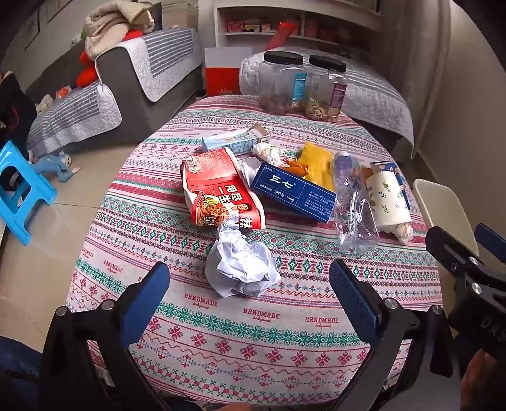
- State which way the paper cup must move sideways for it to be horizontally centred in the photo.
- left
- The gripper's maximum opening is 1.9 centimetres. Is the dark blue box at (310, 199) too wide to go between the fingers?
- yes
